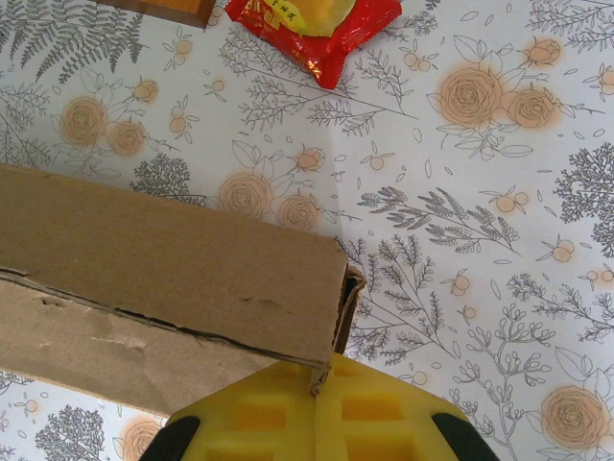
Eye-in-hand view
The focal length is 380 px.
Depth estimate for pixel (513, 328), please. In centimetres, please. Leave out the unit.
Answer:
24.4
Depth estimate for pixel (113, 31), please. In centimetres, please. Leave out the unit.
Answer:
29.4
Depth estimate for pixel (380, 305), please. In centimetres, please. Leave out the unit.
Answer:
25.5
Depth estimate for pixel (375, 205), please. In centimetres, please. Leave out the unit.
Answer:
26.0
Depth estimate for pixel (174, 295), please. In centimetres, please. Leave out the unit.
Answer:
7.9
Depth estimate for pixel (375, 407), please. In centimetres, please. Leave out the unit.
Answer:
6.6
